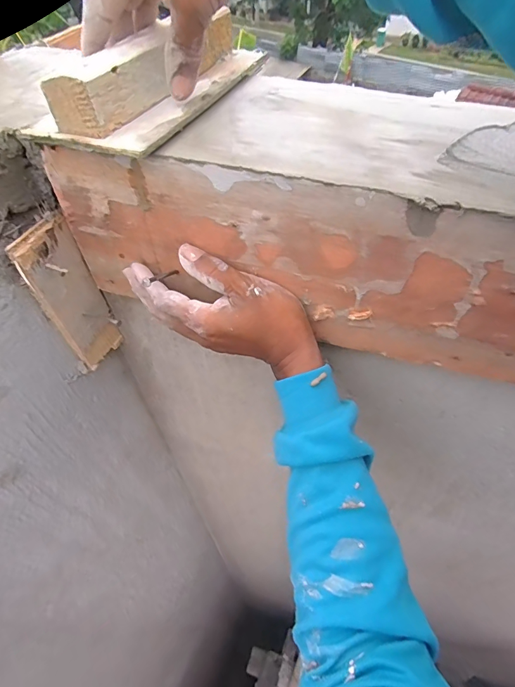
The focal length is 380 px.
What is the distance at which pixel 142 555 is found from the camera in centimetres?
78.3

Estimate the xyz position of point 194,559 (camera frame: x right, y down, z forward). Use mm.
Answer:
(-203, 697, 1218)

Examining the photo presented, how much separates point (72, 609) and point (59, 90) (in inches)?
26.64

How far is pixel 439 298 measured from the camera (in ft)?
0.89

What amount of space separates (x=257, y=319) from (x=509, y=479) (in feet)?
1.28

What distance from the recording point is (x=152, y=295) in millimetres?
305

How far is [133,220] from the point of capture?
300 mm

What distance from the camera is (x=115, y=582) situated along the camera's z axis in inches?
27.67

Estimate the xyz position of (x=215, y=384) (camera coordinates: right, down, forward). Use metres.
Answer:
(-0.056, 0.054, 0.496)

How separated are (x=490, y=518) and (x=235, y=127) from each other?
632mm

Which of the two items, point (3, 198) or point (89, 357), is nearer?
point (3, 198)

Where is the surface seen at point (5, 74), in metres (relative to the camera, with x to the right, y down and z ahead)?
(-0.229, -0.244, 0.346)

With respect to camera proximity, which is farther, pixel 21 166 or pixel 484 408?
pixel 484 408

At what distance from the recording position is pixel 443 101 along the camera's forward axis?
29.9 centimetres

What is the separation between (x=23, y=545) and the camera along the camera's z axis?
0.43 metres

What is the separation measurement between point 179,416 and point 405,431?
0.34m

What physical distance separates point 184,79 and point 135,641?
3.747ft

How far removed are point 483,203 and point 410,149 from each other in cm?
6.9

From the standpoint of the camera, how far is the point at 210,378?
0.49 metres

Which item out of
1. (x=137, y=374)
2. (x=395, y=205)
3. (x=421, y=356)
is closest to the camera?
(x=395, y=205)

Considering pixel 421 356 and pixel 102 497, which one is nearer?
pixel 421 356

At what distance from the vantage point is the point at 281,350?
0.30 meters

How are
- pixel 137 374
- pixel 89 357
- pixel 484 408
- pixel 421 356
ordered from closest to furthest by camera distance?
1. pixel 421 356
2. pixel 484 408
3. pixel 89 357
4. pixel 137 374
